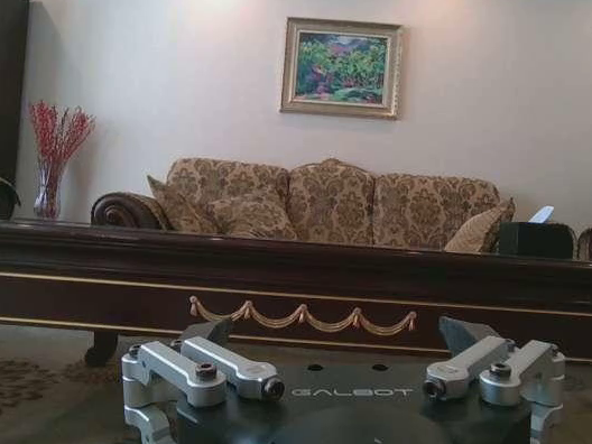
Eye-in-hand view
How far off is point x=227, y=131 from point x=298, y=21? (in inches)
35.6 inches.
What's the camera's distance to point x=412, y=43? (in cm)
299.2 centimeters.
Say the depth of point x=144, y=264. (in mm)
891 millimeters.
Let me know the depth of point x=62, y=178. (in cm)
307.7 centimeters.
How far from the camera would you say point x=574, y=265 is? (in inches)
32.0 inches.
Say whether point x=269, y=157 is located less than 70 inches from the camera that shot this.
No.
